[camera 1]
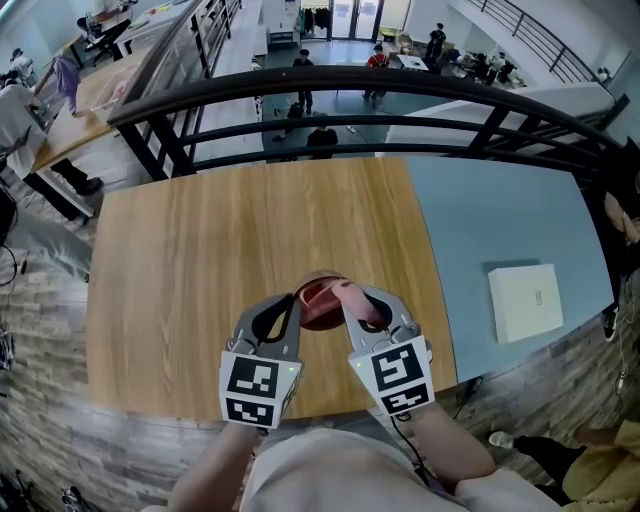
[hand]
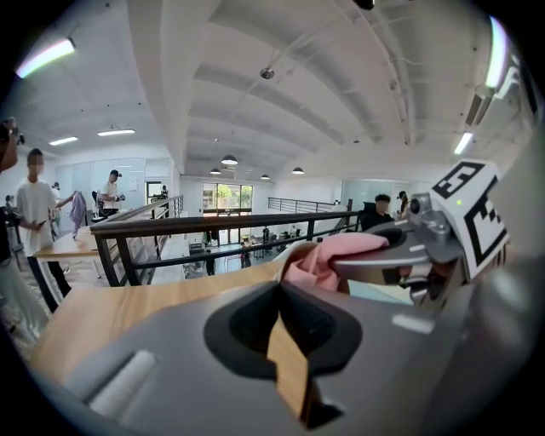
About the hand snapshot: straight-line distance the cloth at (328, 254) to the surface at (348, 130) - 5.8 m
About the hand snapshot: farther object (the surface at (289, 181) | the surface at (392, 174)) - the surface at (289, 181)
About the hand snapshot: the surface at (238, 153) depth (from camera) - 6.3 m
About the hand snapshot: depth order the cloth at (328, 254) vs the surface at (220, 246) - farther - the surface at (220, 246)
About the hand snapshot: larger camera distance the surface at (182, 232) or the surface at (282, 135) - the surface at (282, 135)
